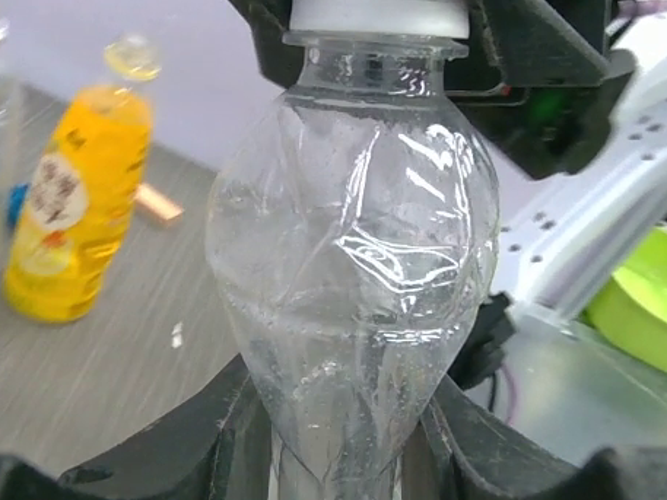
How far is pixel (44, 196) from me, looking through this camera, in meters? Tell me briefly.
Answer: The camera is separated from pixel (44, 196) by 0.41 meters.
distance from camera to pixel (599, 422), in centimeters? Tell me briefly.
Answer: Pixel (599, 422) is at a depth of 69 centimeters.
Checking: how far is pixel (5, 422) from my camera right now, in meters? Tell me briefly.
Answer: The depth of pixel (5, 422) is 0.39 meters.
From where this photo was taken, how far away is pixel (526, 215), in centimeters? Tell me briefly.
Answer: From the viewpoint of this photo, pixel (526, 215) is 48 centimeters away.
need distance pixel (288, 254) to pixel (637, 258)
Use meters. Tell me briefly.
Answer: As the crow flies, pixel (288, 254) to pixel (637, 258) is 1.09 meters.
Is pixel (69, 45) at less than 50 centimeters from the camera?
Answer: No.
